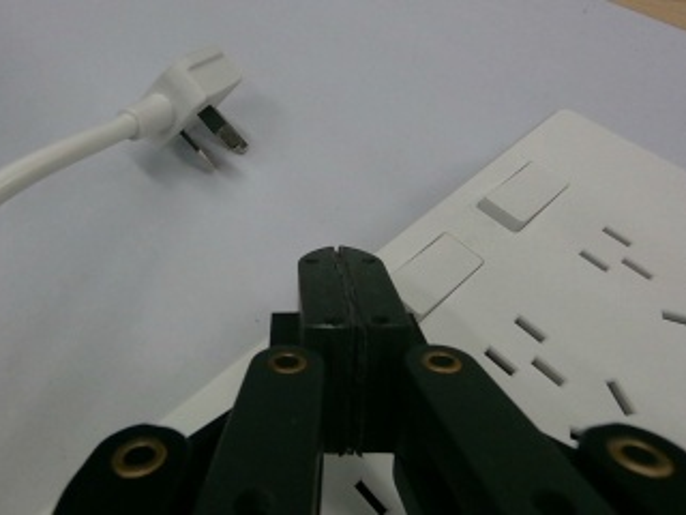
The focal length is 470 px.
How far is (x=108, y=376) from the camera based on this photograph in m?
0.13

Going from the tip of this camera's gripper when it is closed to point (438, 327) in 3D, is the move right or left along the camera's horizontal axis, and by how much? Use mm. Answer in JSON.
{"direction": "right", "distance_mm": 25}

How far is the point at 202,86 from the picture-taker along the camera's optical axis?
15.2 cm

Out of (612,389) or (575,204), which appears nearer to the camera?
(612,389)

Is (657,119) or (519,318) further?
(657,119)

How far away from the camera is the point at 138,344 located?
13.4 cm

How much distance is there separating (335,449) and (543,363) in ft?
0.20

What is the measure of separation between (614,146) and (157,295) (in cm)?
15.6

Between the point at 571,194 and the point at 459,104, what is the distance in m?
0.08

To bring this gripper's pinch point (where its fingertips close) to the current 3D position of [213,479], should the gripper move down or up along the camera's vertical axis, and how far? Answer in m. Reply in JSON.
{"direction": "down", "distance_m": 0.017}

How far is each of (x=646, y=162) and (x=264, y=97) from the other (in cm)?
14.6

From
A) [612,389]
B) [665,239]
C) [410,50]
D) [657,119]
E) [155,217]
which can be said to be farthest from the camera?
[410,50]

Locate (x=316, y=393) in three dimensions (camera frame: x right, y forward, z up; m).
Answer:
(-0.004, 0.063, -0.018)

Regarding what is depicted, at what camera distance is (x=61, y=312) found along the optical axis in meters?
0.14

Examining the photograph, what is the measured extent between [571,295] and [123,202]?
149 millimetres

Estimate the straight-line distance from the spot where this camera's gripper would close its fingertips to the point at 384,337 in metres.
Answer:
0.04

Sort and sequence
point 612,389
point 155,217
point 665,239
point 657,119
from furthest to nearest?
1. point 657,119
2. point 155,217
3. point 665,239
4. point 612,389

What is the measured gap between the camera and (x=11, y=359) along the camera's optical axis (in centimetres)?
12.8

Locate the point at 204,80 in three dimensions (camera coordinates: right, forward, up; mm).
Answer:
(-47, 154, 60)

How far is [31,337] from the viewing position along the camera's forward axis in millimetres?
133

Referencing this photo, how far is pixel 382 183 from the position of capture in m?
0.18

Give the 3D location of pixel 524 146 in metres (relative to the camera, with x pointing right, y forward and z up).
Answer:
(0.059, 0.159, 0.036)

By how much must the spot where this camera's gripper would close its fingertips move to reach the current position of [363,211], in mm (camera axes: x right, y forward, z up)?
(9, 58, 23)

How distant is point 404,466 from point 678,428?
7.1 cm

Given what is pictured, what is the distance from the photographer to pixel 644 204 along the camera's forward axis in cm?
14.7

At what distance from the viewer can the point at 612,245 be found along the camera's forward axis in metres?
0.14
